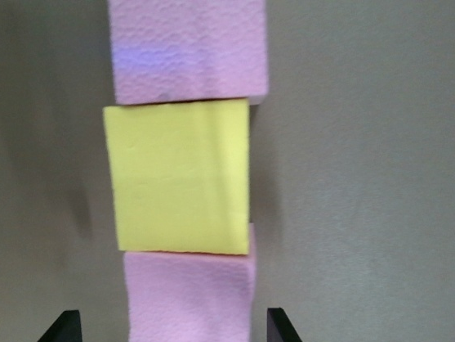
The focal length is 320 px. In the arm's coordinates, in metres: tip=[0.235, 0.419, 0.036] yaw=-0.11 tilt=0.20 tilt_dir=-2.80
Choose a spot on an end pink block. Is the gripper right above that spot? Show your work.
End pink block: pixel (189, 323)
Where the gripper would land: (174, 312)
Error right in the image ≈ 0.011 m
Error up in the image ≈ 0.007 m (measured in the arm's xy plane; from this camera angle, the point appears below the landing spot)
Image right, in the arm's axes = (cos(yaw), sin(yaw)) = (cos(-0.11), sin(-0.11)) = (0.994, -0.110)
Image up, in the arm's axes = (-sin(yaw), cos(yaw)) = (0.110, 0.994)
Move = error right × image right + error up × image up = 0.011 × (0.994, -0.110) + 0.007 × (0.110, 0.994) = (0.012, 0.006) m
New position = tip + move = (0.235, 0.419) + (0.012, 0.006) = (0.247, 0.425) m
Distance to move = √(0.012² + 0.006²) = 0.013 m
Lined up (within 0.02 m)? 0.013 < 0.02, so yes
